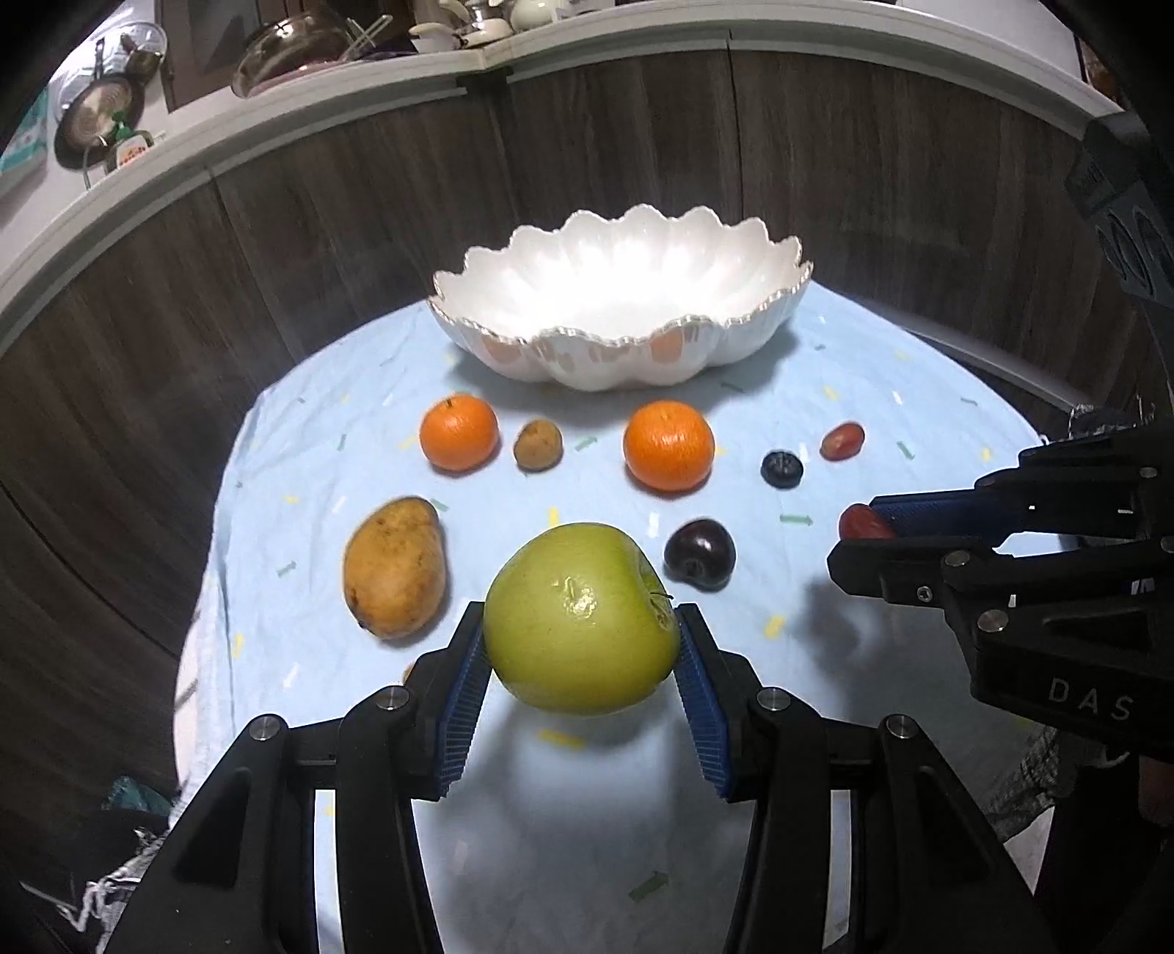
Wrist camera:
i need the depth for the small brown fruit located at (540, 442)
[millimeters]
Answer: Maybe 236 mm.
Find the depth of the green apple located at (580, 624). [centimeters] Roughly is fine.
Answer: About 9 cm.
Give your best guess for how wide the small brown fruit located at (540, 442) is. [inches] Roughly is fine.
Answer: About 1 in.
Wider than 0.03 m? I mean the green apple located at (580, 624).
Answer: yes
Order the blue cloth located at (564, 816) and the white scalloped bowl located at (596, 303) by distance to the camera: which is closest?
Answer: The blue cloth is the nearer one.
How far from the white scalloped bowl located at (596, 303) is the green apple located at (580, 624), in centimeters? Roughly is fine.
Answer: Around 35 cm, point to point.
